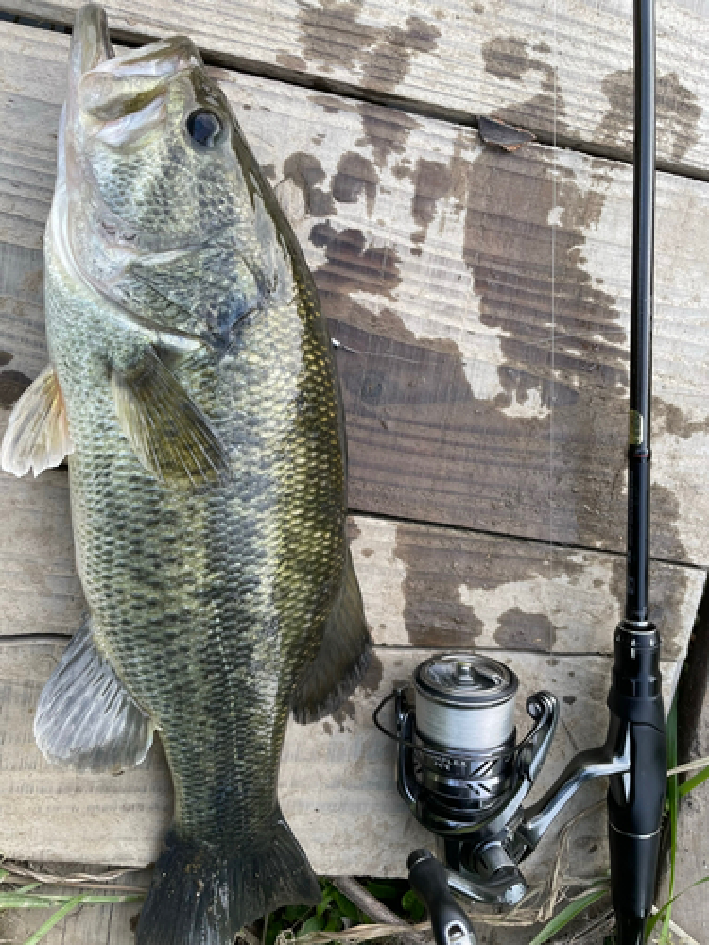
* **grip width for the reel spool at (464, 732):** 0.04 meters
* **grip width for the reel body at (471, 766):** 0.06 meters
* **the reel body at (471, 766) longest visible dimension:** 0.11 meters
